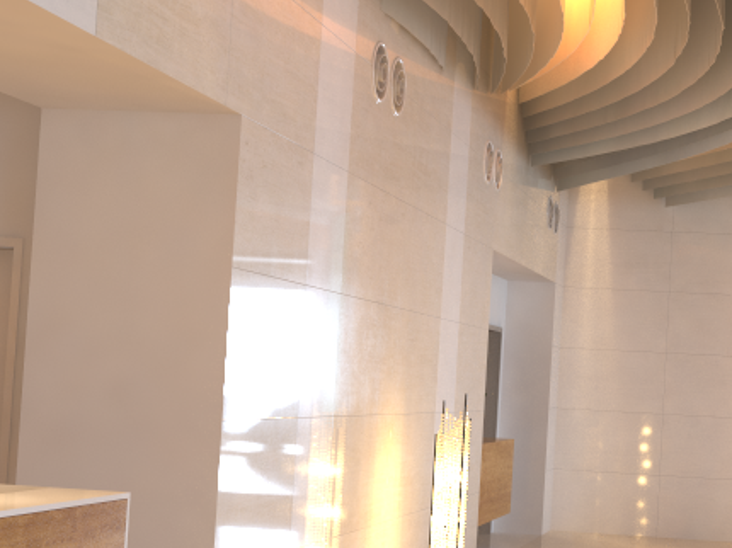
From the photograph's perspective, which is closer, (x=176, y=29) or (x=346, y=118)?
(x=176, y=29)

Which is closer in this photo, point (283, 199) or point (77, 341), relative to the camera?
point (77, 341)

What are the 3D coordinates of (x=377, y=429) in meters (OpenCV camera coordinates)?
(0.07, 0.91, 8.92)

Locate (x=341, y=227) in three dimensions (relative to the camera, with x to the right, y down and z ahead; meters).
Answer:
(-0.12, -0.24, 8.07)

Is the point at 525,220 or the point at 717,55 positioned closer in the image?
the point at 717,55

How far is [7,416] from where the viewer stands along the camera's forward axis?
6.98 meters

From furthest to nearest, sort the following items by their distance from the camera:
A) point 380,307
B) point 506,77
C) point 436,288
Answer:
1. point 506,77
2. point 436,288
3. point 380,307

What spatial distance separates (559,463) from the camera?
15.9 meters

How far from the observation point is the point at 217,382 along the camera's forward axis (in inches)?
257

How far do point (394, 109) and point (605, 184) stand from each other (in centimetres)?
745

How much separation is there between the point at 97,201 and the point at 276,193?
0.80 metres

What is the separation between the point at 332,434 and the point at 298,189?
4.71 ft

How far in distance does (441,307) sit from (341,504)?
248cm

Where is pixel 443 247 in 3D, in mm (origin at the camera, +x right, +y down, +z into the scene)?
(532, -181, 10415)

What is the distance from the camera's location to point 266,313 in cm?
700

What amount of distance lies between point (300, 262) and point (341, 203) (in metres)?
0.72

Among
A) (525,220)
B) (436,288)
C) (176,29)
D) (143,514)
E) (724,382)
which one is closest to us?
(176,29)

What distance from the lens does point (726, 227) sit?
15.6 metres

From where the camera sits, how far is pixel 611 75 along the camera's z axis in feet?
36.8

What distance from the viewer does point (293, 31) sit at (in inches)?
284

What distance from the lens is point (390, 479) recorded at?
9.27m

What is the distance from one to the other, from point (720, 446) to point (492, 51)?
5785 millimetres

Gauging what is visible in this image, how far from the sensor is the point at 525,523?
15.4 metres
